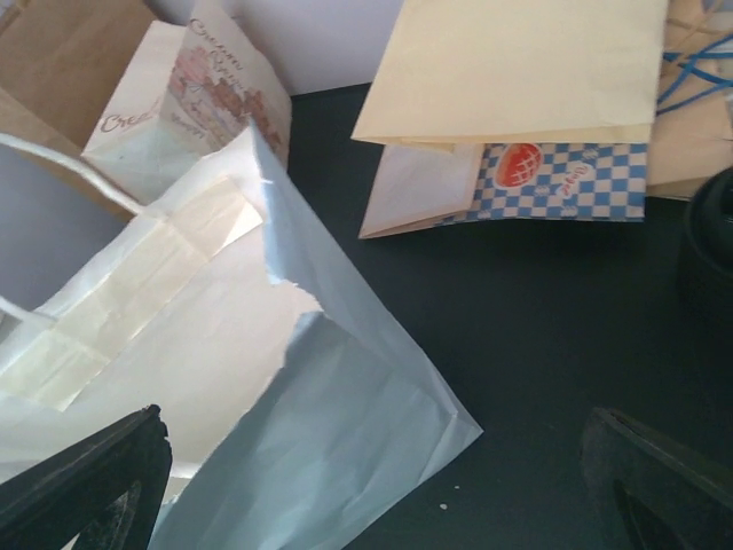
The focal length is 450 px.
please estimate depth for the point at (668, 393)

Approximately 30.6 cm.

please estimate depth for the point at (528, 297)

Approximately 38.7 cm.

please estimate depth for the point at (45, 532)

Approximately 6.1 cm.

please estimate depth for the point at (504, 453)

Approximately 33.6 cm.

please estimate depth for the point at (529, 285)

Approximately 39.1 cm.

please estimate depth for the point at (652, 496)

Approximately 7.2 cm.

